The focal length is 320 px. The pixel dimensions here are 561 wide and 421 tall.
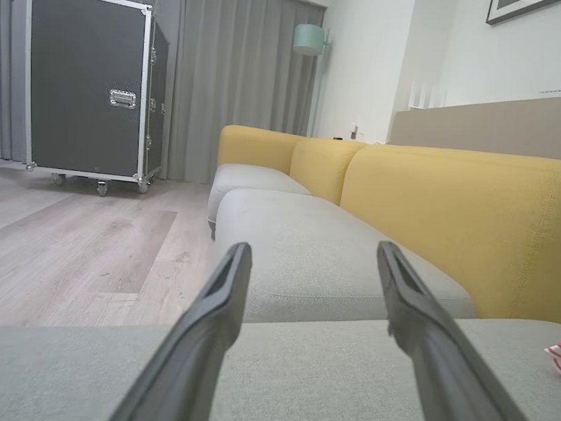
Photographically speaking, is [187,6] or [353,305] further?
[187,6]

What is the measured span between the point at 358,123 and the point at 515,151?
1412 mm

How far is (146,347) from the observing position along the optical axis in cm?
35.0

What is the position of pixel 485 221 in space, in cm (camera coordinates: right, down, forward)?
(51.7, 2.6, 76.4)

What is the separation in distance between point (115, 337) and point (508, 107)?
1.338 metres

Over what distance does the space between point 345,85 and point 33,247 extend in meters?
2.362

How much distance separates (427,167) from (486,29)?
110.8cm

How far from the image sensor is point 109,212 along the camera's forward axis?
6.805 ft

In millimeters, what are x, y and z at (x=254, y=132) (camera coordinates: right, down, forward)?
(-221, -672, 2842)

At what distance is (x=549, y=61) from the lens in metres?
1.220

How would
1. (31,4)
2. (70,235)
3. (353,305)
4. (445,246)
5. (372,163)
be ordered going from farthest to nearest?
(31,4) → (70,235) → (372,163) → (445,246) → (353,305)

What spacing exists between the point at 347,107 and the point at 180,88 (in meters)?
1.788

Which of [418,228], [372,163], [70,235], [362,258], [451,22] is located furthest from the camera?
[451,22]

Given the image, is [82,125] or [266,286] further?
[82,125]

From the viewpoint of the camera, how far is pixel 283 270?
2.154 feet

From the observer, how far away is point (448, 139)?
1.392 meters

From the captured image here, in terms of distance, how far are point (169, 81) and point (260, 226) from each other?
117.19 inches

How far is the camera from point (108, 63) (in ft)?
7.395

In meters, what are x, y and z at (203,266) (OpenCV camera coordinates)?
(-0.347, 0.253, 1.490)

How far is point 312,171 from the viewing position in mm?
2213

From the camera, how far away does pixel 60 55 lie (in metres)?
2.189

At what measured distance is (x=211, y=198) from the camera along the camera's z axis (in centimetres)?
187.8

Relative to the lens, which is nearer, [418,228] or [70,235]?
[418,228]
